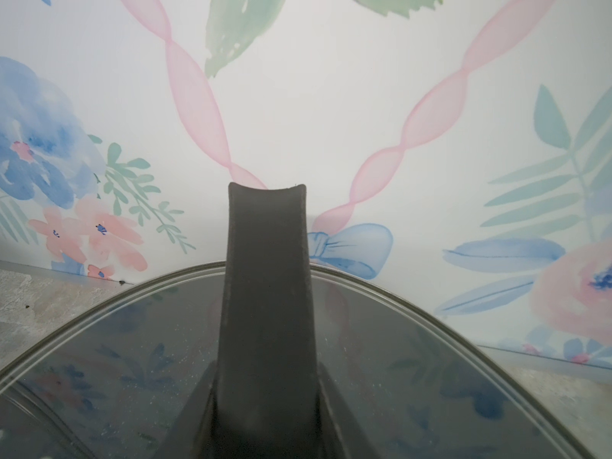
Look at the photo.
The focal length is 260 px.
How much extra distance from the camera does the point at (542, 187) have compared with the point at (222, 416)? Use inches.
6.5
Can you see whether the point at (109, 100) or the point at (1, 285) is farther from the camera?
point at (1, 285)
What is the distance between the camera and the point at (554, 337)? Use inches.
12.1
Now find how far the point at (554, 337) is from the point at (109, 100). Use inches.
19.2
